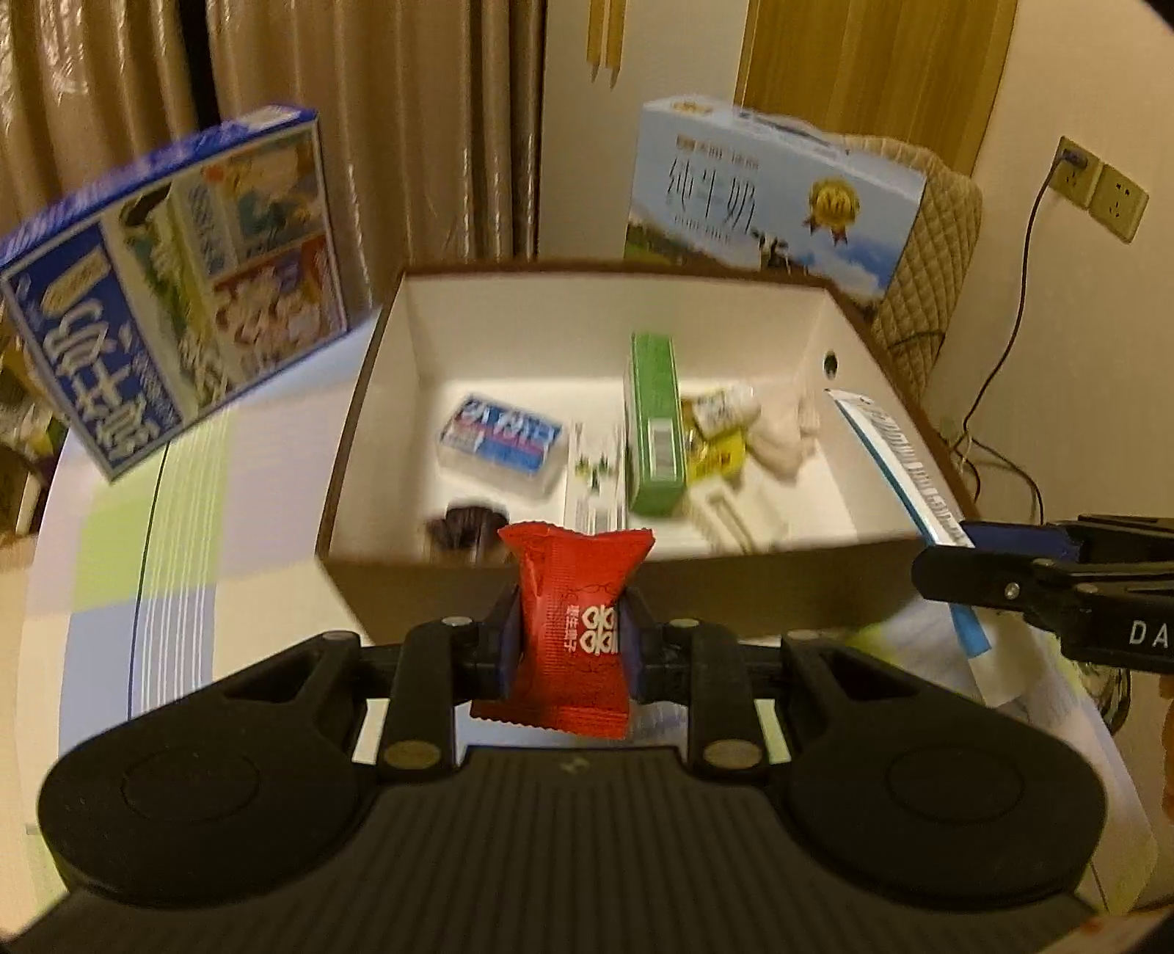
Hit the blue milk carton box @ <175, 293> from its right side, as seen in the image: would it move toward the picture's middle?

No.

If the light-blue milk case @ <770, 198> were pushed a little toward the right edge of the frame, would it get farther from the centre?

Yes.

